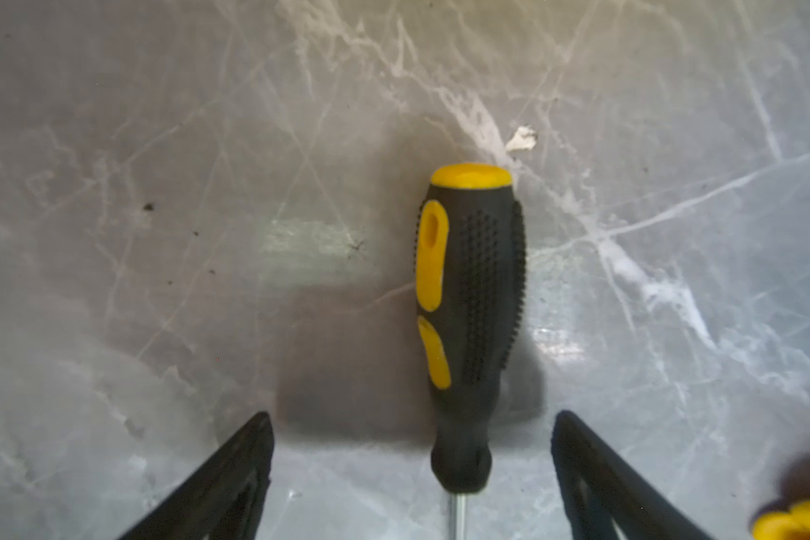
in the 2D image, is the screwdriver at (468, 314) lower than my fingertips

no

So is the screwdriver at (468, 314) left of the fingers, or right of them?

right

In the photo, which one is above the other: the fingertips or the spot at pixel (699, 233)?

the spot at pixel (699, 233)

